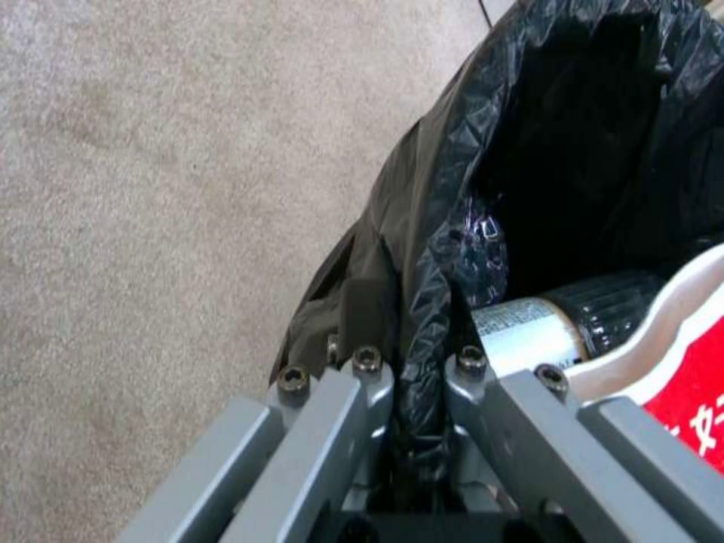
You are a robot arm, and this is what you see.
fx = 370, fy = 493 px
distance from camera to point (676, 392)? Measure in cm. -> 12.8 cm
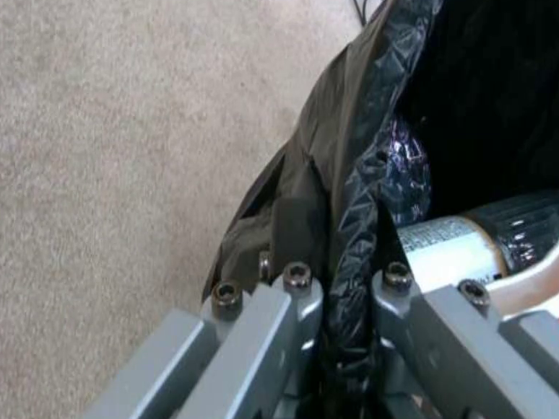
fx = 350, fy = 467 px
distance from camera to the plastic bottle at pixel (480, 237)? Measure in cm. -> 15.1 cm
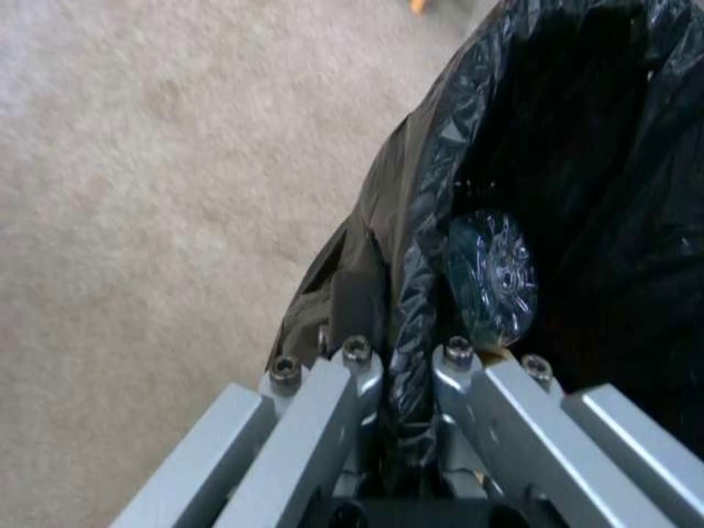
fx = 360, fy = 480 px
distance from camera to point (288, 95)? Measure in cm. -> 64.6 cm
